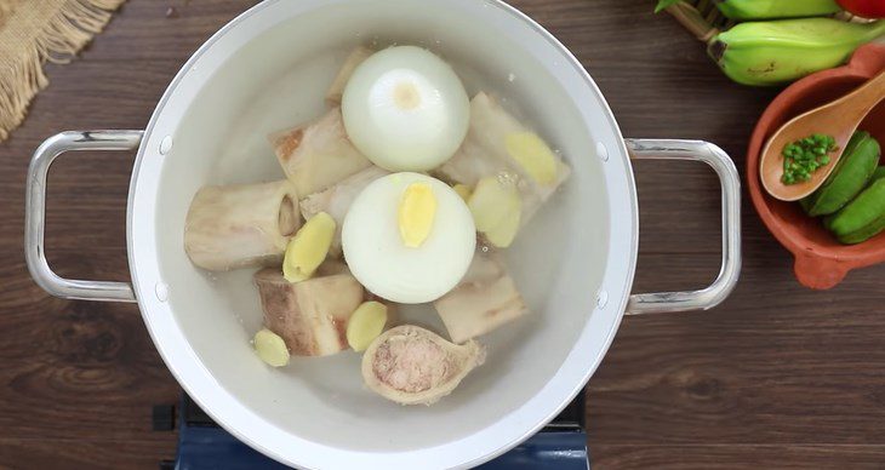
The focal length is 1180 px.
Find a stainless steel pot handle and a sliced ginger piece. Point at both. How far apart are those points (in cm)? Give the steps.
Stainless steel pot handle: at (728, 225), depth ≈ 65.1 cm
Sliced ginger piece: at (308, 248), depth ≈ 72.3 cm
Offset in the image plane ≈ 24.1 cm
Depth offset = 72.3 − 65.1 = 7.2 cm
Total distance = √(offset in the image plane² + depth offset²) = √(24.1² + 7.2²) = 25.2 cm
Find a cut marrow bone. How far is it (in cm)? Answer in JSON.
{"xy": [417, 365], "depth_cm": 72.1}
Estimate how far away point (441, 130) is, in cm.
71.6
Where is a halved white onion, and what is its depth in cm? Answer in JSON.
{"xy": [405, 109], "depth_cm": 70.2}
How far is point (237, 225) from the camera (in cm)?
72.1
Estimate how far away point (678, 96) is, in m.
0.74
